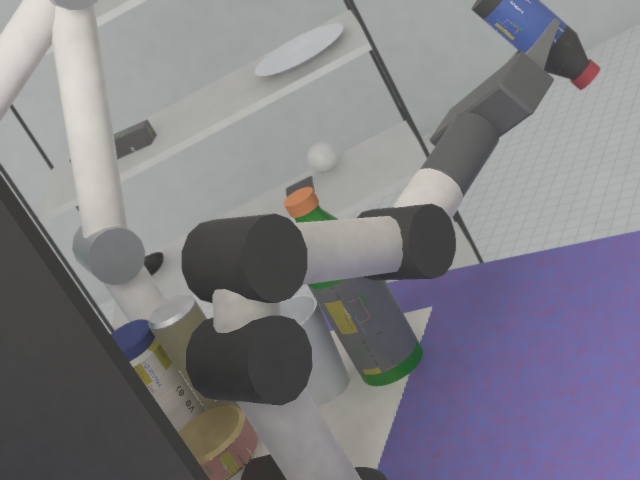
* **point-to-point distance the bottle near (361, 312)–the can near (220, 441):** 18 cm
* **nearer of the spot at pixel (464, 242) and the bottle near (361, 312):** the bottle near (361, 312)
* **farther object (the spot at pixel (215, 234) | the can near (220, 441)):** the can near (220, 441)
* **straight-line distance the spot at pixel (564, 31) to the spot at pixel (380, 325):** 35 cm
* **3D distance between the spot at pixel (107, 144) and the spot at pixel (452, 210):** 41 cm
* **the spot at pixel (564, 31) observed depth:** 112 cm
* **depth offset the spot at pixel (107, 144) relative to the spot at pixel (452, 210):** 20 cm
* **the spot at pixel (327, 354) z distance from camera:** 109 cm
